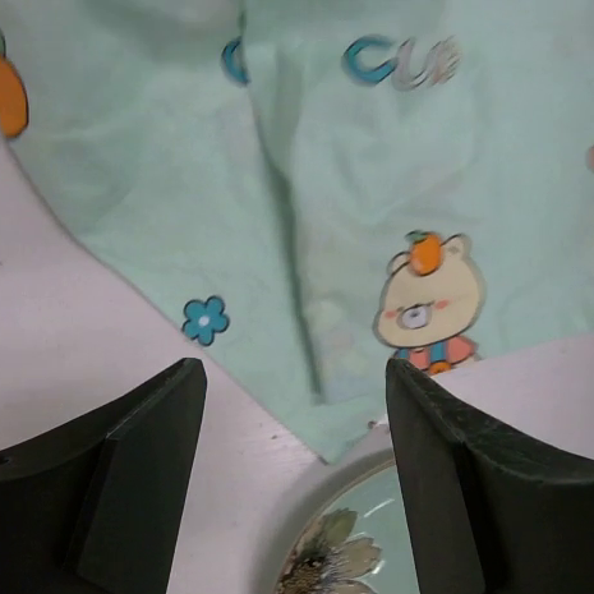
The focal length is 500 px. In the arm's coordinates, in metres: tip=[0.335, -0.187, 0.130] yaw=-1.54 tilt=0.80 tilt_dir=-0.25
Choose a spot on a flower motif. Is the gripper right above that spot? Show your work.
Flower motif: pixel (207, 319)
Spot straight below the gripper: (239, 315)
Gap right in the picture ≈ -0.017 m
Gap up in the picture ≈ -0.001 m
Picture right, in the arm's axes = (cos(yaw), sin(yaw)) = (cos(-1.54), sin(-1.54)) = (0.031, -1.000)
Picture up, in the arm's axes = (-sin(yaw), cos(yaw)) = (1.000, 0.031)
Move = gap right * picture right + gap up * picture up = -0.017 * (0.031, -1.000) + (-0.001) * (1.000, 0.031) = (-0.002, 0.017) m
Goal = tip + move = (0.335, -0.187) + (-0.002, 0.017) = (0.333, -0.170) m
Length of the move = sqrt((-0.002)^2 + 0.017^2) = 0.017 m
Lined up (within 0.02 m)? 0.017 < 0.02, so yes
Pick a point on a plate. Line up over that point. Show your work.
Plate: pixel (349, 565)
Spot straight below the gripper: (239, 315)
Gap right in the picture ≈ 0.060 m
Gap up in the picture ≈ -0.156 m
Picture right, in the arm's axes = (cos(yaw), sin(yaw)) = (cos(-1.54), sin(-1.54)) = (0.031, -1.000)
Picture up, in the arm's axes = (-sin(yaw), cos(yaw)) = (1.000, 0.031)
Move = gap right * picture right + gap up * picture up = 0.060 * (0.031, -1.000) + (-0.156) * (1.000, 0.031) = (-0.154, -0.065) m
Goal = tip + move = (0.335, -0.187) + (-0.154, -0.065) = (0.181, -0.252) m
Length of the move = sqrt((-0.154)^2 + (-0.065)^2) = 0.167 m
Lined up before moving (within 0.02 m)? 0.167 >= 0.02, so no
